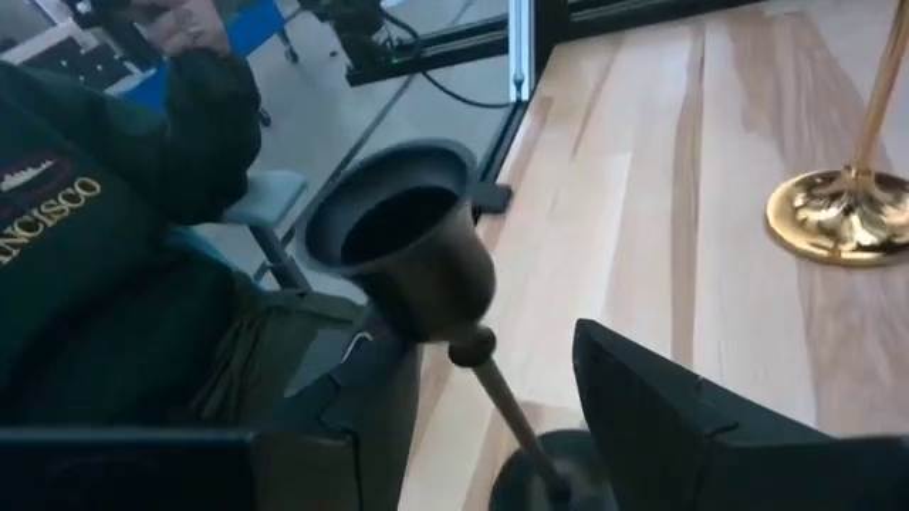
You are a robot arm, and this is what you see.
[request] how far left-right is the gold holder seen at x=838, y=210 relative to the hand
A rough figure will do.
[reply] 17 centimetres right
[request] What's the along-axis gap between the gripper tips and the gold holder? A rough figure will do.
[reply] 12 centimetres
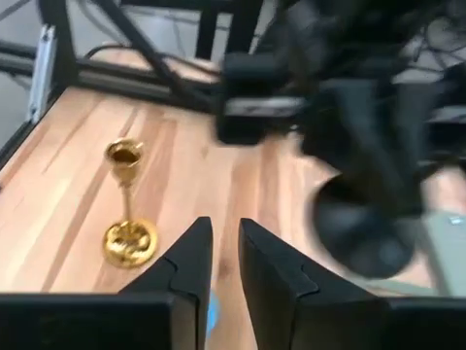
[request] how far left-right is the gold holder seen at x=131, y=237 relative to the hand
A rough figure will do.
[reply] 9 centimetres left
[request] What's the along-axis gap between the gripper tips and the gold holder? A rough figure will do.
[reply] 23 centimetres
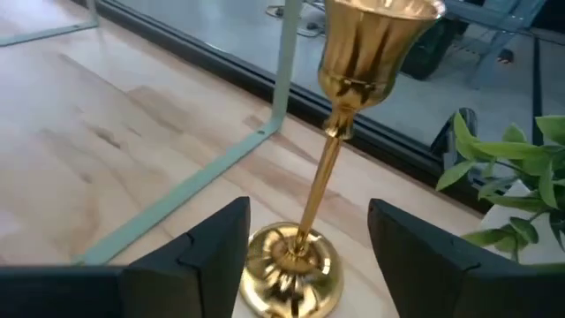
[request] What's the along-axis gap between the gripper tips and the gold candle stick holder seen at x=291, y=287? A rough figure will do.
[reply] 3 centimetres
